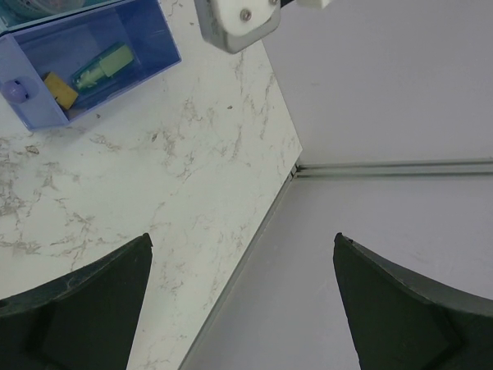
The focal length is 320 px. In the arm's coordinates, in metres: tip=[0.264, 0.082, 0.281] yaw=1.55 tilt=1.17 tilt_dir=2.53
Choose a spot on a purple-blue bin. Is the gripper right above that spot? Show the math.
Purple-blue bin: pixel (60, 45)
Spot straight below the gripper: (23, 221)
Offset right in the image ≈ 0.031 m
Offset up in the image ≈ 0.183 m
Image right, in the arm's axes = (cos(yaw), sin(yaw)) = (cos(1.55), sin(1.55)) = (0.021, 1.000)
Image up, in the arm's axes = (-sin(yaw), cos(yaw)) = (-1.000, 0.021)
Move = offset right * image right + offset up * image up = 0.031 * (0.021, 1.000) + 0.183 * (-1.000, 0.021) = (-0.182, 0.035) m
New position = tip + move = (0.264, 0.082) + (-0.182, 0.035) = (0.082, 0.117) m
Distance to move = sqrt((-0.182)^2 + 0.035^2) = 0.185 m
Lined up (within 0.02 m)? 0.185 >= 0.02, so no
